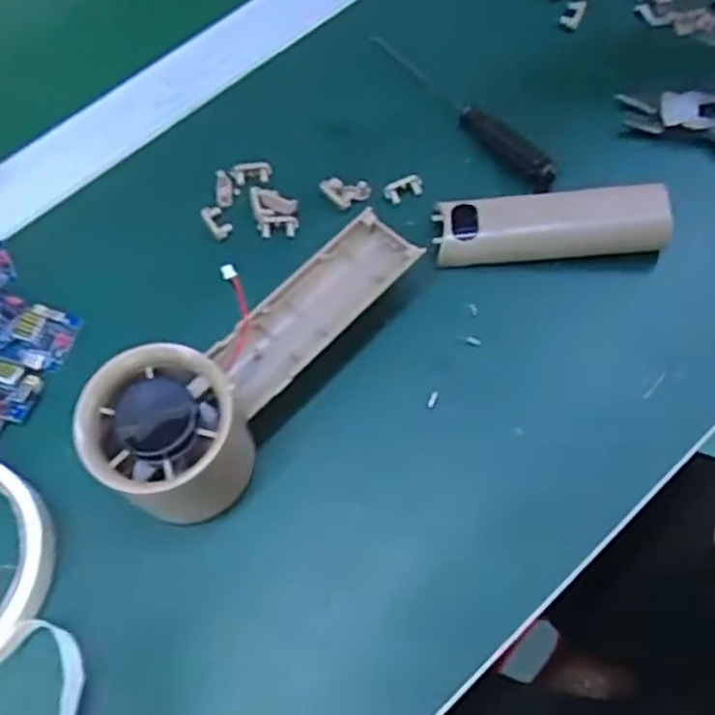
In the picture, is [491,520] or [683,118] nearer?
[491,520]

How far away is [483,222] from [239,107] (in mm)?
146

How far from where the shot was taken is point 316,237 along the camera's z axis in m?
0.375

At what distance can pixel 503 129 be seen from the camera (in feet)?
1.244

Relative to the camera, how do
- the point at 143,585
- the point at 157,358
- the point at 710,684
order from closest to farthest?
the point at 157,358
the point at 143,585
the point at 710,684

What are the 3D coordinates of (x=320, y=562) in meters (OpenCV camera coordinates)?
(-0.017, 0.094, 0.346)

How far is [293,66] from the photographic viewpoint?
409 mm

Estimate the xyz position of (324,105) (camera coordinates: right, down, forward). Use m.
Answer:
(-0.018, -0.133, 0.399)

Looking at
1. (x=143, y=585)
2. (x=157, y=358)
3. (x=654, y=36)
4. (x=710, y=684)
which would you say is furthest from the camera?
(x=654, y=36)

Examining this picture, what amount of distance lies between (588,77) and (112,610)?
353mm

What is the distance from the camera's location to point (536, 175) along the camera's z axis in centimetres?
36.8

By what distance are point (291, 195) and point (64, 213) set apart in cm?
12.0

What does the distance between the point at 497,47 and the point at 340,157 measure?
0.347 ft

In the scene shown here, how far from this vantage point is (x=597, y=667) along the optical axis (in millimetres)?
387

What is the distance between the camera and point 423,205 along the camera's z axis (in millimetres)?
374

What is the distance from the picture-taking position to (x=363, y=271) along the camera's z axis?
334 millimetres

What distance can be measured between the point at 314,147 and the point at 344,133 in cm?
1.8

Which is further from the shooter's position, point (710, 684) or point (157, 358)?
point (710, 684)

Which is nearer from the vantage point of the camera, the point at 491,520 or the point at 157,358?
the point at 157,358

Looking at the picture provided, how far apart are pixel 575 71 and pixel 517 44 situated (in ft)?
0.113

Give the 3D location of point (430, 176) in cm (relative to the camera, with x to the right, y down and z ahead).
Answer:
(3.7, -9.1, 38.0)

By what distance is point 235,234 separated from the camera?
374 mm

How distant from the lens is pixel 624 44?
1.350ft
